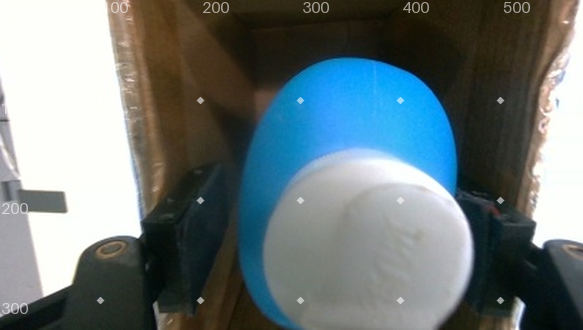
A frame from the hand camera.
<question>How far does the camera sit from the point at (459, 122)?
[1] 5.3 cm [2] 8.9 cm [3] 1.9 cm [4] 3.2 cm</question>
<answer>[2] 8.9 cm</answer>
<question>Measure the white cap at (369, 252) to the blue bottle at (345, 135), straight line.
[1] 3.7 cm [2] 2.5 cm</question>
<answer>[2] 2.5 cm</answer>
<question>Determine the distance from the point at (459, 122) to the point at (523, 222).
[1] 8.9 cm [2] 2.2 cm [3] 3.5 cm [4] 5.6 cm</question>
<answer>[3] 3.5 cm</answer>
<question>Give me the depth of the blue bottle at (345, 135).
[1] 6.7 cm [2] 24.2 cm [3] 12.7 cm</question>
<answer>[1] 6.7 cm</answer>
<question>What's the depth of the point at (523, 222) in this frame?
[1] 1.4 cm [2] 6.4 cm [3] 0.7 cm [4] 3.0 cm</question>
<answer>[2] 6.4 cm</answer>
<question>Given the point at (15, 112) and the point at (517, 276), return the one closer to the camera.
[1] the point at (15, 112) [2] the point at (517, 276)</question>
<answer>[2] the point at (517, 276)</answer>
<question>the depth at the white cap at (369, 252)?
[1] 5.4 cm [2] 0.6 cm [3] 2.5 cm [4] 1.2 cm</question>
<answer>[1] 5.4 cm</answer>
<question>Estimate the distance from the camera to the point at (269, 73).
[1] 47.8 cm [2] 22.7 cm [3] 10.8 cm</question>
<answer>[2] 22.7 cm</answer>
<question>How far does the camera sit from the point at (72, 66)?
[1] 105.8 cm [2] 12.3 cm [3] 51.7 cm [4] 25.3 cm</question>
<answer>[4] 25.3 cm</answer>
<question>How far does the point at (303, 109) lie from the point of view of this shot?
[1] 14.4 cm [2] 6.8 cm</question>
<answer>[2] 6.8 cm</answer>
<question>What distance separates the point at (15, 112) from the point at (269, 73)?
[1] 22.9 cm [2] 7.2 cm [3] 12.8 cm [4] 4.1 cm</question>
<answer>[1] 22.9 cm</answer>
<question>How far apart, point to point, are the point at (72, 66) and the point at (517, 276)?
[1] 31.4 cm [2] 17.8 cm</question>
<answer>[1] 31.4 cm</answer>
